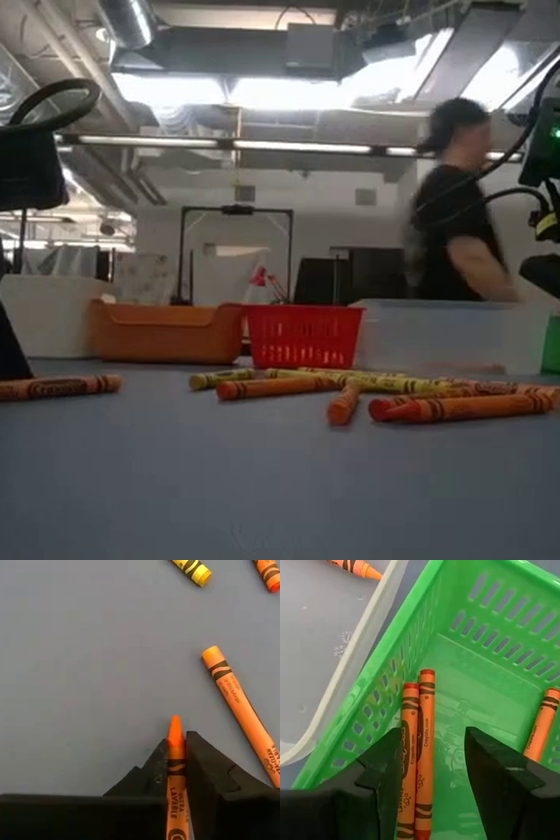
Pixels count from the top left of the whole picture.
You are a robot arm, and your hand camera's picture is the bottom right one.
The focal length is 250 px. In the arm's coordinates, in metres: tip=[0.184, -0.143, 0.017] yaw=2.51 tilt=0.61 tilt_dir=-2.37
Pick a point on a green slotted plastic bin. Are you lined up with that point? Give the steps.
Green slotted plastic bin: at (537, 677)
Going straight down, the gripper lands at: (431, 745)
Offset right in the picture ≈ 0.066 m
Offset up in the picture ≈ 0.041 m
Picture right, in the arm's axes = (cos(yaw), sin(yaw)) = (cos(2.51), sin(2.51)) = (-0.807, 0.590)
Picture up, in the arm's axes = (-sin(yaw), cos(yaw)) = (-0.590, -0.807)
Move = offset right × picture right + offset up × picture up = 0.066 × (-0.807, 0.590) + 0.041 × (-0.590, -0.807) = (-0.077, 0.006) m
Target = tip + move = (0.184, -0.143) + (-0.077, 0.006) = (0.107, -0.137) m
Distance to move = √((-0.077)² + 0.006²) = 0.077 m
Lined up (within 0.02 m)? 0.077 ≥ 0.02, so no
